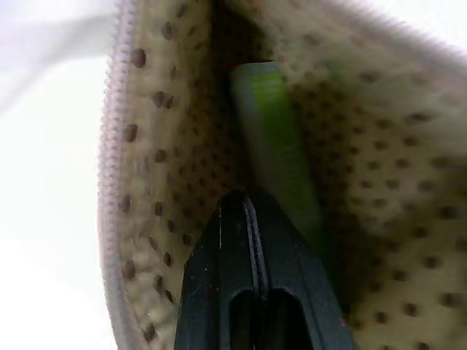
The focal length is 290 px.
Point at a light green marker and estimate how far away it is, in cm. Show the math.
Position in the image: (281, 154)
Endpoints: (254, 171), (305, 156)
Apparent size = √((305 - 254)² + (171 - 156)²) = 53 px
Real size ≈ 2.3 cm
Depth = focal length × real size / apparent size = 290 × 2.3 / 53 = 12.6 cm
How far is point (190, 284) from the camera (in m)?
0.060
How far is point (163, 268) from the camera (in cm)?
7.6
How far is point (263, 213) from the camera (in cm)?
7.3
